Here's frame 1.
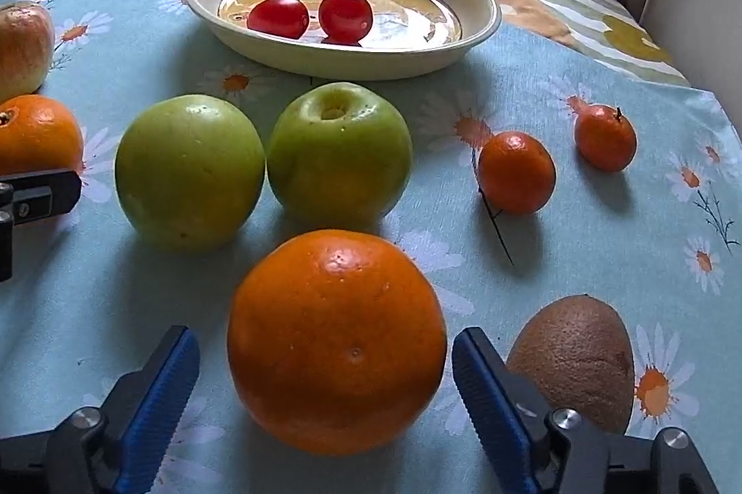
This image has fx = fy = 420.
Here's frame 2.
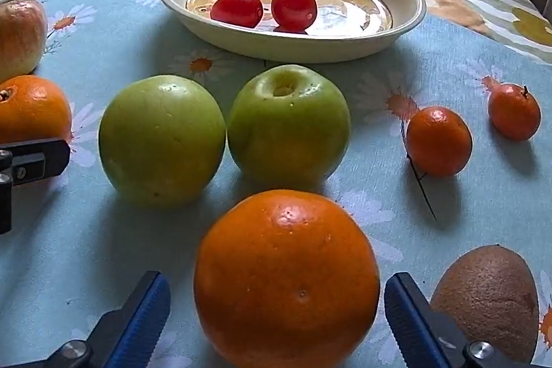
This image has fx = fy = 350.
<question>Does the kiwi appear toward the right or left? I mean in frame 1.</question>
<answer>right</answer>
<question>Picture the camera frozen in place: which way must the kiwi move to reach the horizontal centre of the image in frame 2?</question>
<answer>left</answer>
